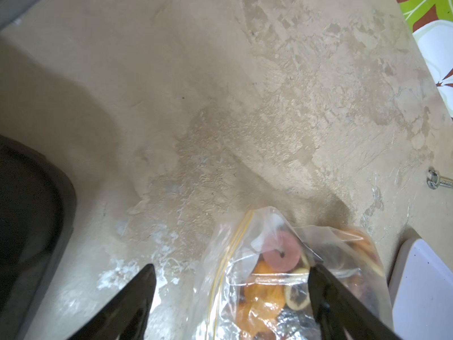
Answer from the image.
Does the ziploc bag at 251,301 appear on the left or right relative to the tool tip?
right

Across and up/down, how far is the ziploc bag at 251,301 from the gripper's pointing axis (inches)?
right by 0.5, then down by 2.2

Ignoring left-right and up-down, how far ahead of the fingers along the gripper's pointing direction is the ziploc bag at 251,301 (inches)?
0.8

